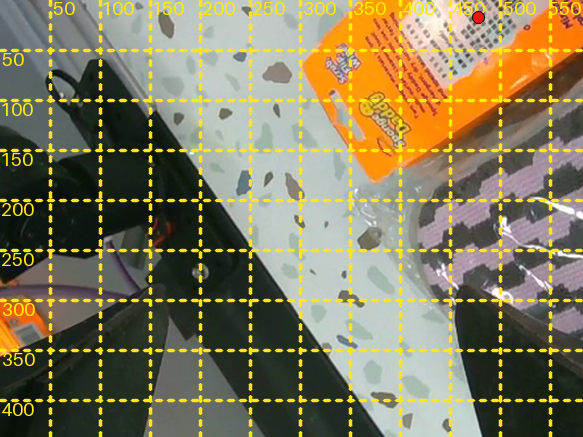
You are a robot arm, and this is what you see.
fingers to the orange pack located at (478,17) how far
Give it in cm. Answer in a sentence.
The fingertips are 12.8 cm from the orange pack located at (478,17).
